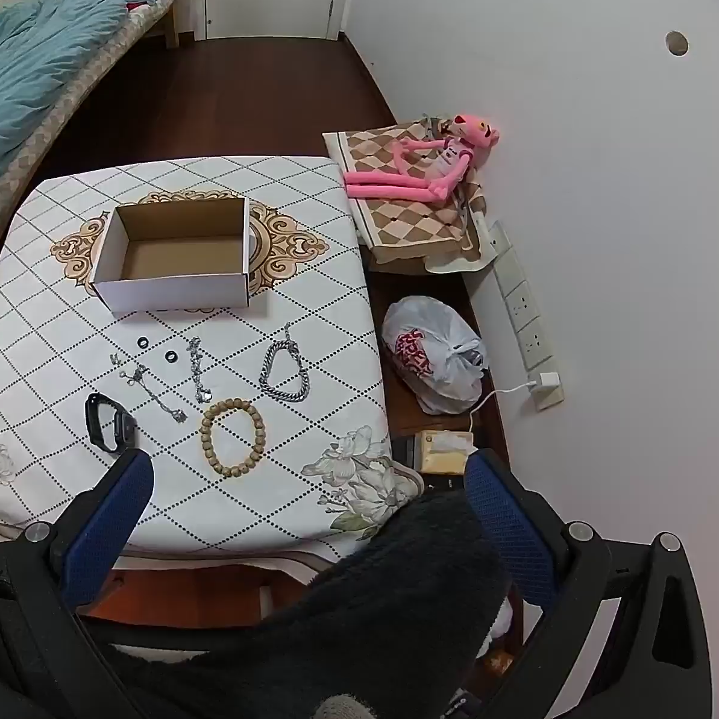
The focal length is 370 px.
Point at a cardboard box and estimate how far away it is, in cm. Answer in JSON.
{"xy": [169, 255], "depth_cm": 46.9}
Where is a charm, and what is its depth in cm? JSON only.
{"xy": [286, 345], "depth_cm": 43.5}
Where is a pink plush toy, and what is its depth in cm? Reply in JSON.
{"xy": [467, 132], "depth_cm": 72.2}
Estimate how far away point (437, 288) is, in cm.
100.5
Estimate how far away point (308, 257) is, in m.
0.492
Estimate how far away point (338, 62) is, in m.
1.715
